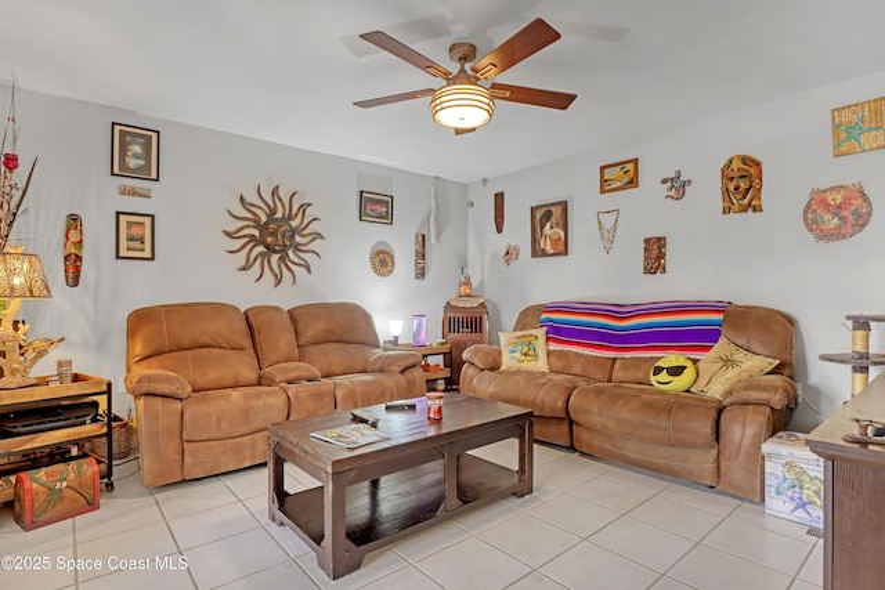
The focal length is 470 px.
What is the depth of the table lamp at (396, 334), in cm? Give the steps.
Edges: (395, 320), (395, 346)
Physical size parallel to the image plane ≈ 26.4 cm
Size in pixels = 346 − 320 = 26 px
Distance from the camera = focal length × physical size / size in pixels = 470 × 26.4 / 26 = 477.2 cm
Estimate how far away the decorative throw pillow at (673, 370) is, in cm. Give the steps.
Edges: (650, 373), (697, 373)
Physical size parallel to the image plane ≈ 31.9 cm
Size in pixels = 697 − 650 = 47 px
Distance from the camera = focal length × physical size / size in pixels = 470 × 31.9 / 47 = 319.0 cm
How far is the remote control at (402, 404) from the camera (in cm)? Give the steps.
Edges: (384, 405), (416, 404)
Physical size parallel to the image plane ≈ 18.5 cm
Size in pixels = √((416 − 384)² + (405 − 404)²) = 32 px
Distance from the camera = focal length × physical size / size in pixels = 470 × 18.5 / 32 = 271.7 cm
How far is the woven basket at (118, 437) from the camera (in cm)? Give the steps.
Edges: (85, 447), (132, 447)
Physical size parallel to the image plane ≈ 31.5 cm
Size in pixels = 132 − 85 = 47 px
Distance from the camera = focal length × physical size / size in pixels = 470 × 31.5 / 47 = 315.0 cm
